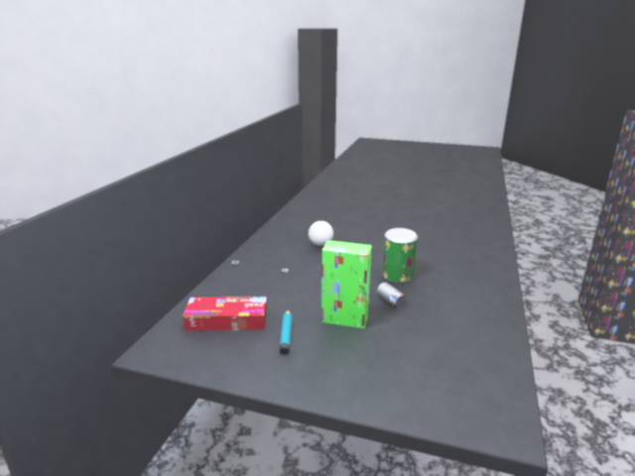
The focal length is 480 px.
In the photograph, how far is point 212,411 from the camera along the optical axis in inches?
71.10

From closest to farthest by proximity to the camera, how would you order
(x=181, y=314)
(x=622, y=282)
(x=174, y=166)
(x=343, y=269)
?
(x=343, y=269), (x=181, y=314), (x=174, y=166), (x=622, y=282)

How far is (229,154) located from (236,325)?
106.4cm

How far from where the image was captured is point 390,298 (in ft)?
3.31

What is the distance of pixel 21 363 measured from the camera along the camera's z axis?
1.05m

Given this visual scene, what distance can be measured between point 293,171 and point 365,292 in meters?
1.75

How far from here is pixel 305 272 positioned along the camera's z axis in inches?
45.68

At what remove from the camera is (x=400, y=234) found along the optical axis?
1096 mm

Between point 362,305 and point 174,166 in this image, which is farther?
point 174,166

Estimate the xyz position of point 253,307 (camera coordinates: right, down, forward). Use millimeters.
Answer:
(-127, 139, 950)

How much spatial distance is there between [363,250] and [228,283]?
371 millimetres

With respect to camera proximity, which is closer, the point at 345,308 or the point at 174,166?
the point at 345,308

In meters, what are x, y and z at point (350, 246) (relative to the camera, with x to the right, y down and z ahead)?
(0.063, 0.016, 0.912)

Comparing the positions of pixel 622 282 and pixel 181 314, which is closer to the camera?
pixel 181 314

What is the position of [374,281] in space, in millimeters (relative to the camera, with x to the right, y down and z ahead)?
(134, 101, 1121)

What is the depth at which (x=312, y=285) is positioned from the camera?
110.3 centimetres

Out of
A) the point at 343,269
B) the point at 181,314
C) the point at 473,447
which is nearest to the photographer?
the point at 473,447

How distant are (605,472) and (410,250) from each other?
1.15m

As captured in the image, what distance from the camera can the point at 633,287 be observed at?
2.09m

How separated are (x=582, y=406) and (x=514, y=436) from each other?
1.40 metres

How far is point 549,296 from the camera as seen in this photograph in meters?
2.58

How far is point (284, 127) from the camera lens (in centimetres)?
237.3

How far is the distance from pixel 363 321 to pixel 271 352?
0.19m
